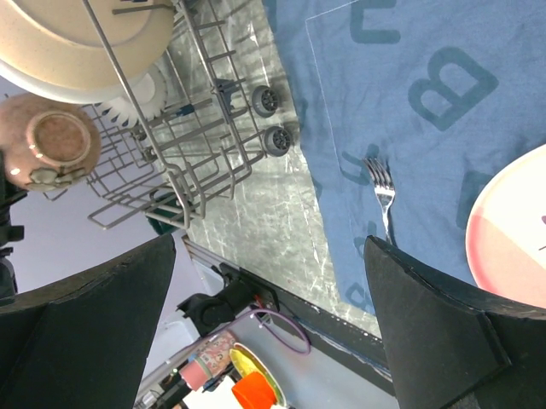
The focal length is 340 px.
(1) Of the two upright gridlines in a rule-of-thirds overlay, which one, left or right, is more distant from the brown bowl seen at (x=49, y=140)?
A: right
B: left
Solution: A
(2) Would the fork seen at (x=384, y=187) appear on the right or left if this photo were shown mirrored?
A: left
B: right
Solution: A
